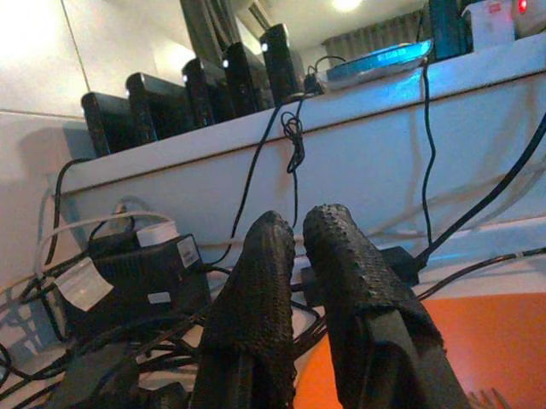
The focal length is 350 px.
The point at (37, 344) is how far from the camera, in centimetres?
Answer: 44.1
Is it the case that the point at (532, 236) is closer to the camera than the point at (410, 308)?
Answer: No
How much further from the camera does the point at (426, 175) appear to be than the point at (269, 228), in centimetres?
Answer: 28.5
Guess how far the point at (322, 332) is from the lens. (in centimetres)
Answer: 31.9
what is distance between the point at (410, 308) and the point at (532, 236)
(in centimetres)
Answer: 42.4
